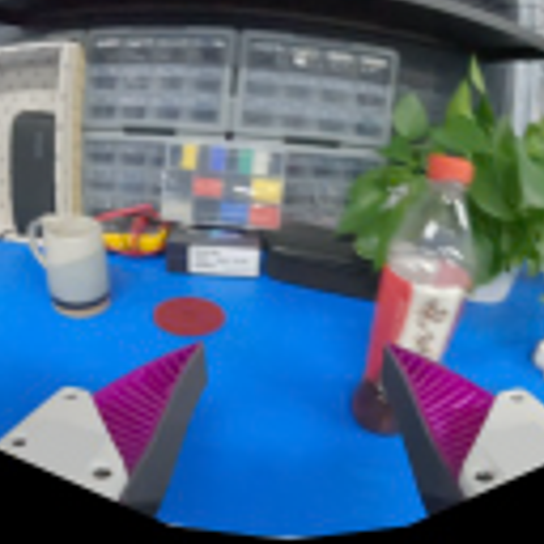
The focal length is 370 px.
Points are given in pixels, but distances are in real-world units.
### How far off is point 337,155 from point 74,129? Tell me briefly.
It comes to 46.9 cm.

### At which pixel can you see a small red disc, and how far away, in centimetres?
189,316, 45.1 cm

### Camera-to-point 371,70 range? Tell me briefly.
Its depth is about 55.7 cm.

